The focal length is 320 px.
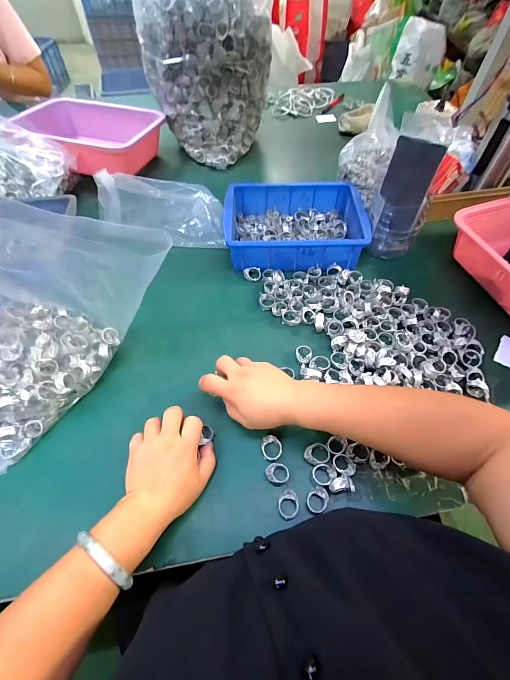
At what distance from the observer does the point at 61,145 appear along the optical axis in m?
0.631

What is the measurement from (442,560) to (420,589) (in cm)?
2.9

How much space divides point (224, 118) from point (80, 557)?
0.817 metres

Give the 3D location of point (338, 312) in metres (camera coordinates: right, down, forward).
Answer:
(0.135, -0.044, 0.522)

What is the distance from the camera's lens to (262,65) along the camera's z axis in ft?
2.281

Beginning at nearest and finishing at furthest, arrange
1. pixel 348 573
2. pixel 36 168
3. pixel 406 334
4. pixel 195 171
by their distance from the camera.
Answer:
pixel 348 573 < pixel 406 334 < pixel 36 168 < pixel 195 171

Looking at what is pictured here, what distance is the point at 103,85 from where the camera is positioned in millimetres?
2019

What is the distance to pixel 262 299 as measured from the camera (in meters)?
0.538

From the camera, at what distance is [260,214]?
65.4cm

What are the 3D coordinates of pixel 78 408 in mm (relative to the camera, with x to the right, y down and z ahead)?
(-241, 93, 441)

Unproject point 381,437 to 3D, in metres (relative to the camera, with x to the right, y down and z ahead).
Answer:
(0.126, 0.097, 0.320)

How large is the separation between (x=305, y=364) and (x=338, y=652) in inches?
12.85

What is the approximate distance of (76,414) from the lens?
43.7 centimetres

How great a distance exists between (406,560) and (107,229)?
0.338 meters

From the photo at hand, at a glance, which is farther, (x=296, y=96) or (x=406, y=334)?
(x=296, y=96)

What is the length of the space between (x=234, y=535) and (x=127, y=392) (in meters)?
0.235

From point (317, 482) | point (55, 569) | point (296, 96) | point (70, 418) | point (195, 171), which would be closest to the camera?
point (55, 569)

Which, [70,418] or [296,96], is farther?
[296,96]

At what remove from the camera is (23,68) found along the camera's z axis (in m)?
0.949

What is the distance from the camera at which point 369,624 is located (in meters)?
0.171

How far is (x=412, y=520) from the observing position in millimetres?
251

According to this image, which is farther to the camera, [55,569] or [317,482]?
[317,482]

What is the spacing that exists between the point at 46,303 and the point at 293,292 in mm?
391
